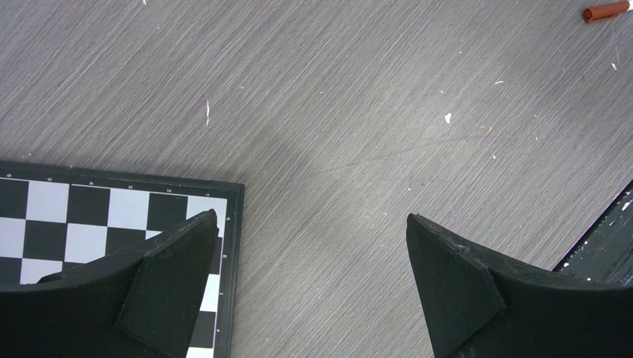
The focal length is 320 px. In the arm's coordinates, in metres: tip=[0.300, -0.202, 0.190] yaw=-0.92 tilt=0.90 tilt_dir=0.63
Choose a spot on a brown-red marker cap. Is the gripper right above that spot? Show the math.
Brown-red marker cap: pixel (594, 16)
Spot straight below the gripper: (307, 203)
Gap right in the picture ≈ 0.290 m
Gap up in the picture ≈ 0.191 m
Picture right, in the arm's axes = (cos(yaw), sin(yaw)) = (cos(-0.92), sin(-0.92)) = (0.606, -0.796)
Picture up, in the arm's axes = (-sin(yaw), cos(yaw)) = (0.796, 0.606)
Move = gap right × picture right + gap up × picture up = 0.290 × (0.606, -0.796) + 0.191 × (0.796, 0.606) = (0.328, -0.115) m
Goal = tip + move = (0.300, -0.202) + (0.328, -0.115) = (0.628, -0.317) m
Distance to move = √(0.328² + (-0.115)²) = 0.348 m
Lined up (within 0.02 m)? 0.348 ≥ 0.02, so no
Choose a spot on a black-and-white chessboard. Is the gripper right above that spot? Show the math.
Black-and-white chessboard: pixel (78, 212)
Spot straight below the gripper: (307, 203)
Gap right in the picture ≈ -0.211 m
Gap up in the picture ≈ -0.008 m
Picture right, in the arm's axes = (cos(yaw), sin(yaw)) = (cos(-0.92), sin(-0.92)) = (0.606, -0.796)
Picture up, in the arm's axes = (-sin(yaw), cos(yaw)) = (0.796, 0.606)
Move = gap right × picture right + gap up × picture up = -0.211 × (0.606, -0.796) + (-0.008) × (0.796, 0.606) = (-0.134, 0.163) m
Goal = tip + move = (0.300, -0.202) + (-0.134, 0.163) = (0.166, -0.039) m
Distance to move = √((-0.134)² + 0.163²) = 0.211 m
Lined up (within 0.02 m)? 0.211 ≥ 0.02, so no
